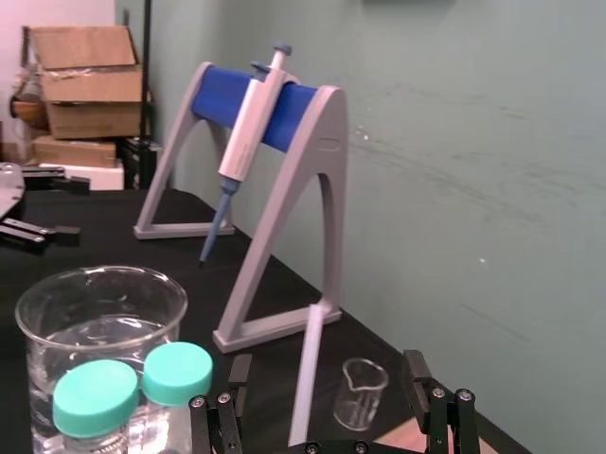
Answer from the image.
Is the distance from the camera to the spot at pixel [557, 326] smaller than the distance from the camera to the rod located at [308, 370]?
no
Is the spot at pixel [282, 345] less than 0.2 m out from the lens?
no
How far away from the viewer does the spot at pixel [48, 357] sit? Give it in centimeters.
The depth is 19.6 cm.
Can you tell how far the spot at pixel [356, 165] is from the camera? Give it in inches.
I'd say 32.6 in.
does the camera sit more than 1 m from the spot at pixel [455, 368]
no
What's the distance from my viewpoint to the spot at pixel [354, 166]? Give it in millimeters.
Close to 832 mm.
